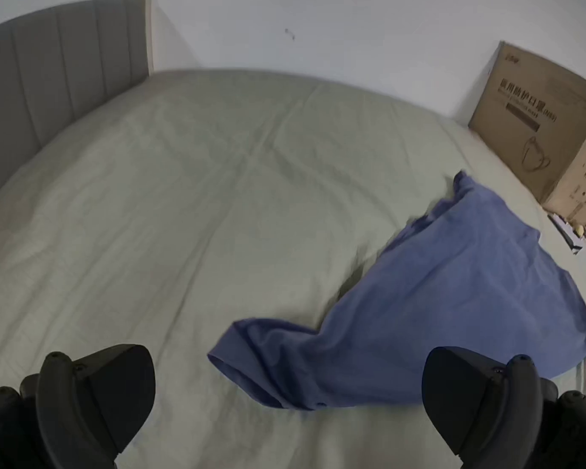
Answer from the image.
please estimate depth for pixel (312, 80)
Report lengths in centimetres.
The depth is 78.4 cm.
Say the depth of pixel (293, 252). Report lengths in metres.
Close to 0.247 m.
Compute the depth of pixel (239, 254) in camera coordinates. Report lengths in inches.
Roughly 9.2 in.
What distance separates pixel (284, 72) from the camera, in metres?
It's roughly 0.835 m from the lens.
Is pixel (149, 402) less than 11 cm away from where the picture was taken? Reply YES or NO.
YES.
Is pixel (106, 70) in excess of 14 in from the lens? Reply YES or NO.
YES.
